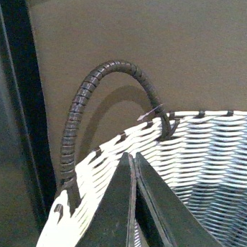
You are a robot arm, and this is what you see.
If I'm looking through this camera, how far away is the basket at (244, 155)? Round it. Reply in plain English.
The basket at (244, 155) sits about 35 cm away.
In which direction and by how much should the end effector translate sideways to align with the basket at (244, 155)? Round it. Reply in plain English.
It's 17 cm right.
